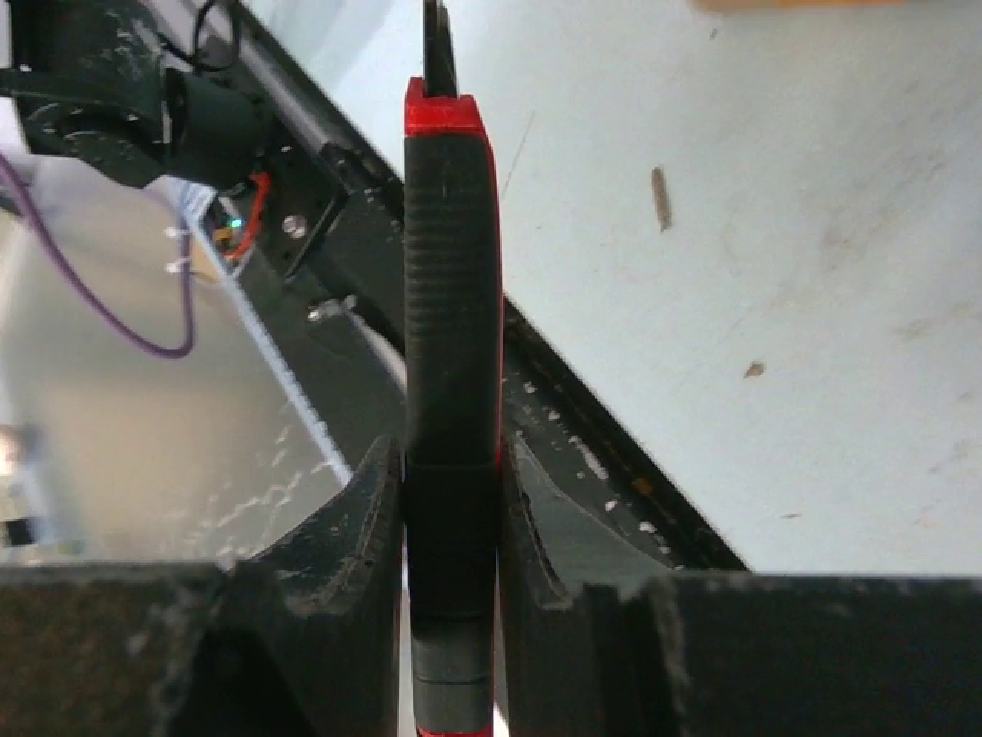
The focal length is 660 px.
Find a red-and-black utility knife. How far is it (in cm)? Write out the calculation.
Pixel: (451, 203)
Edges: (408, 368), (501, 368)
Span in the image = 501 − 408 = 93 px
Real span ≈ 1.6 cm
Distance from the camera = focal length × real span ÷ span in the image = 660 × 1.6 ÷ 93 = 11.4 cm
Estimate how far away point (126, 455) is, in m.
0.54
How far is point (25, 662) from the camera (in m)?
0.03
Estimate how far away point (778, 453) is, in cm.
24.7
